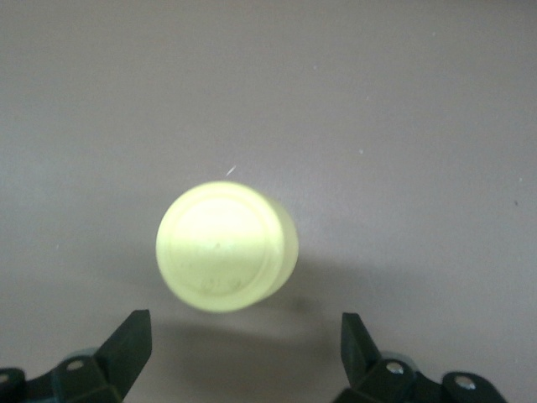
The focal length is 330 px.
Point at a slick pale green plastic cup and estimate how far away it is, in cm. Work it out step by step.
Pixel: (228, 239)
Edges: (196, 186), (254, 302)
Apparent size = √((254 - 196)² + (302 - 186)²) = 130 px
Real size ≈ 5.4 cm
Depth = focal length × real size / apparent size = 330 × 5.4 / 130 = 13.7 cm
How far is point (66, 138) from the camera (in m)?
0.233
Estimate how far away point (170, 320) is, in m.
0.214
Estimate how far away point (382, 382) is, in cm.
9.9
